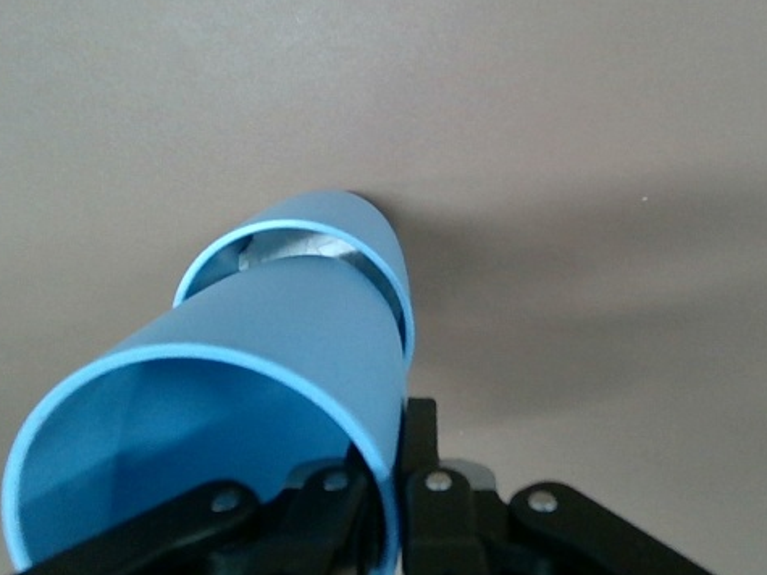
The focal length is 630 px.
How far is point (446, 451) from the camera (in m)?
0.33
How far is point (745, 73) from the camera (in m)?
0.29
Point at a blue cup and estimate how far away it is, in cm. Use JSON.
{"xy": [273, 367], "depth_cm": 11.8}
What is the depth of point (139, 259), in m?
0.31
